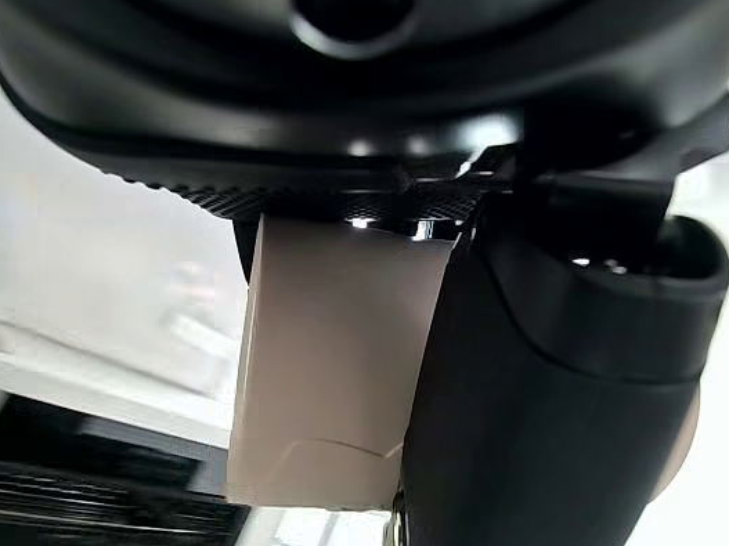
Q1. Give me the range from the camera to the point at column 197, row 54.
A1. 0.049 metres

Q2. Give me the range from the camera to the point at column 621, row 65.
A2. 0.047 metres

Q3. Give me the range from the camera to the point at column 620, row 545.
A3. 0.061 metres

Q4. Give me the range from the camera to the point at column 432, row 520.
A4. 0.070 metres

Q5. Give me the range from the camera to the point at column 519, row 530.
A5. 0.061 metres

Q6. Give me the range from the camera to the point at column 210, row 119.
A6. 0.054 metres

